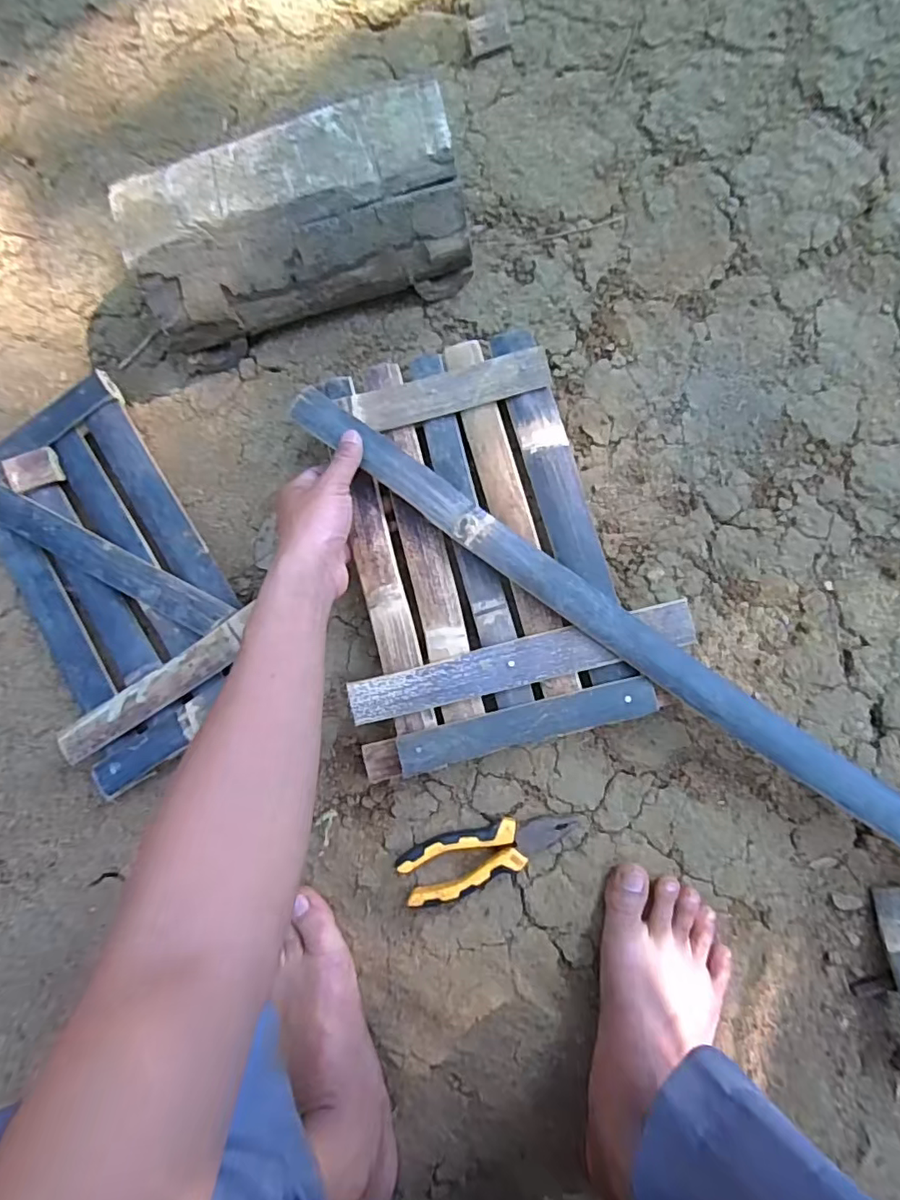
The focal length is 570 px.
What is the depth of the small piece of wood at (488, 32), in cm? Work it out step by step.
Opposite edges: (483, 13), (492, 55)
Physical size ≈ 4.3 cm
Apparent size = √((492 − 483)² + (55 − 13)²) = 43 px
Depth = focal length × physical size / apparent size = 570 × 4.3 / 43 = 57.0 cm
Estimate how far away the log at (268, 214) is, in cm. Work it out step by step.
Opposite edges: (128, 269), (455, 161)
Physical size ≈ 30.8 cm
Apparent size = √((455 − 128)² + (269 − 161)²) = 344 px
Depth = focal length × physical size / apparent size = 570 × 30.8 / 344 = 51.0 cm
